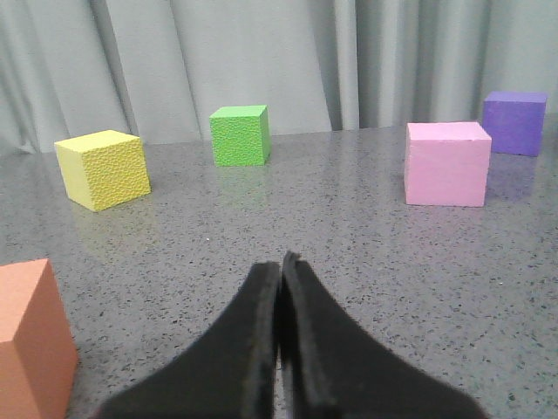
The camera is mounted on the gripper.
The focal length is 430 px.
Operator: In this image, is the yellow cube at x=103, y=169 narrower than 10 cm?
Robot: yes
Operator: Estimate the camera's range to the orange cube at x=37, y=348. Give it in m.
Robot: around 0.173 m
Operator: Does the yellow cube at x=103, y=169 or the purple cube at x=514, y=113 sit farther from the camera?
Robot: the purple cube
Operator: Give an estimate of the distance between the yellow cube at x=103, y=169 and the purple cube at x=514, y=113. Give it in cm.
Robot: around 43.3 cm
